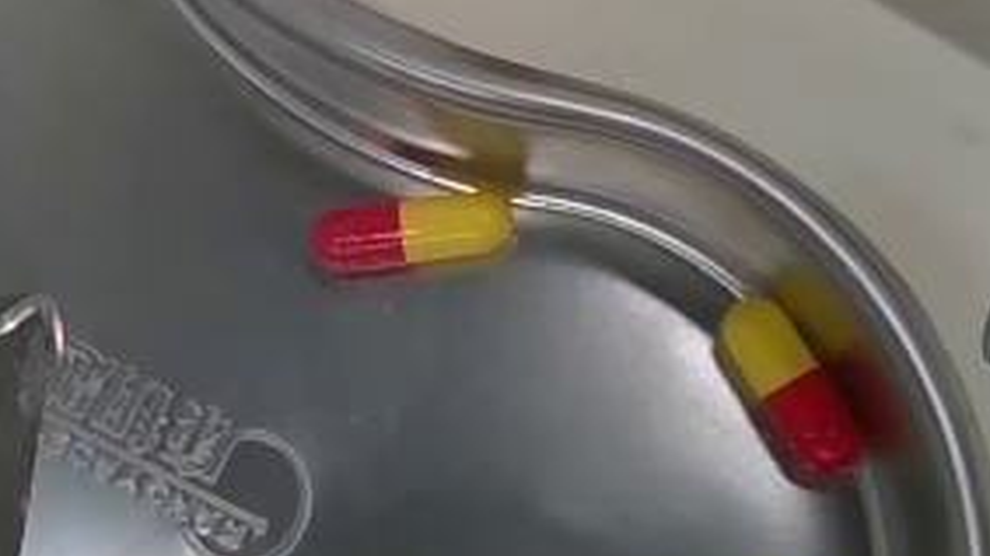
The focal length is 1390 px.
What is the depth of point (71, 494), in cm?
15.8
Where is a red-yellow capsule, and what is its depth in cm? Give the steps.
Position in the image: (799, 400)
Endpoints: (735, 305), (846, 471)
Apparent span = sqrt((846 - 735)^2 + (471 - 305)^2) = 200 px
True span ≈ 2.0 cm
Distance = focal length * true span / apparent span = 1390 * 2.0 / 200 = 13.9 cm
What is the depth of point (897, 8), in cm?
16.2
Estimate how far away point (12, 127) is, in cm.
17.2
